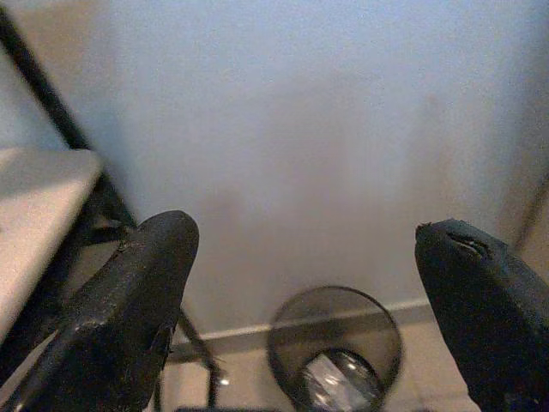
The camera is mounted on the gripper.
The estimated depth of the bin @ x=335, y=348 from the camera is 0.880 m.
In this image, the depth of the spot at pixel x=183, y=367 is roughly 0.908 m.
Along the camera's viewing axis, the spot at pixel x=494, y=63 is 0.468 m out.
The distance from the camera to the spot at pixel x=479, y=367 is 0.073 m.
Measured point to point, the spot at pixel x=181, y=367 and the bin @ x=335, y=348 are 0.404 m apart.
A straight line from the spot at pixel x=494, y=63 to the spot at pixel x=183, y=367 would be 0.929 m long.
